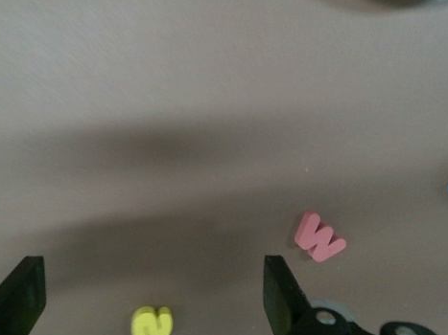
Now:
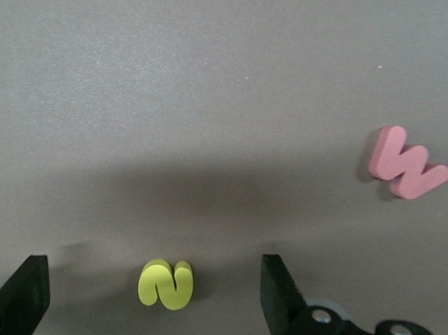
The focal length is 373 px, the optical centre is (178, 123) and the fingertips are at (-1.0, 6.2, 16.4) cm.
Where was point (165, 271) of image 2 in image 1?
[152, 316]
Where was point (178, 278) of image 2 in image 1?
[162, 320]
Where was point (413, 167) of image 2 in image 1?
[323, 240]
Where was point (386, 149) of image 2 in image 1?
[306, 228]
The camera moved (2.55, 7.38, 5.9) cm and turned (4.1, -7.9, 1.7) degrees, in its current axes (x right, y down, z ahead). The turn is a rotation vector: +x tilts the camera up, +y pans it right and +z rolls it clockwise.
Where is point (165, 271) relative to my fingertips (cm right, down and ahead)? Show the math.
Match in image 1: (152, 316)
Lens distortion: small
With the camera's turn undone = (152, 316) rotated by (-4.1, 7.9, -1.7) degrees = (210, 351)
Parallax in y = 351 − 271 = 80 px
Pixels from centre = 351 − 123 = 228 px
Depth = (focal length × move down − pixels from centre × move ahead) / parallax = (373 × 7.38 − 228 × 5.9) / 80 = (2752.74 − 1345.2) / 80 = 1407.54 / 80 = 17.6 cm
Right of the camera = (x − centre x) × depth / focal length = (165 − 178) × 17.6 / 373 = -0.6 cm
Down from the camera = (y − centre y) × depth / focal length = (271 − 123) × 17.6 / 373 = 7.0 cm
Offset = (right, down, depth) − fingertips = (-0.6, 7.0, 17.6) − (-1.0, 6.2, 16.4) = (0.4, 0.8, 1.2) cm
Between the fingers? maybe
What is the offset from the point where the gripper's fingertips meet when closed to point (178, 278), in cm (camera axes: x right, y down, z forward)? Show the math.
Match in image 1: (162, 320)
Lens distortion: small
With the camera's turn undone = (162, 320) rotated by (-4.1, 7.9, -1.7) degrees = (221, 356)
Parallax in y = 356 − 278 = 78 px
Pixels from centre = 356 − 123 = 233 px
Depth = (focal length × move down − pixels from centre × move ahead) / parallax = (373 × 7.38 − 233 × 5.9) / 78 = (2752.74 − 1374.7) / 78 = 1378.04 / 78 = 17.7 cm
Right of the camera = (x − centre x) × depth / focal length = (178 − 178) × 17.7 / 373 = 0.0 cm
Down from the camera = (y − centre y) × depth / focal length = (278 − 123) × 17.7 / 373 = 7.4 cm
Offset = (right, down, depth) − fingertips = (0.0, 7.4, 17.7) − (-1.0, 6.2, 16.4) = (1.0, 1.2, 1.3) cm
Between the fingers? maybe
